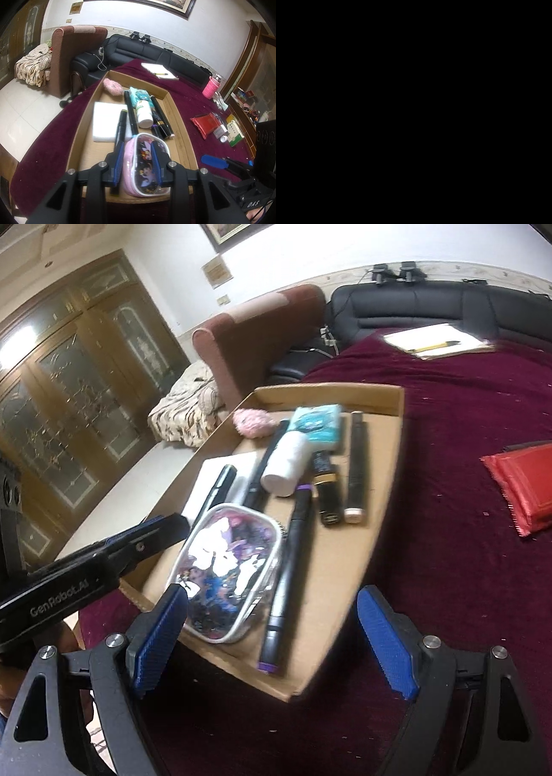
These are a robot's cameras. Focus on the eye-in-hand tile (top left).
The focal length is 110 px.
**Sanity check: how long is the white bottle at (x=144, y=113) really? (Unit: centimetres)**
6.2

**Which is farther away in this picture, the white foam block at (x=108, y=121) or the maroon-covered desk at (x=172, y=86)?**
maroon-covered desk

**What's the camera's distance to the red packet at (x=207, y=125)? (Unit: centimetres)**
30.8

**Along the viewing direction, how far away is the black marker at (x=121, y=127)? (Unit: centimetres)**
17.0

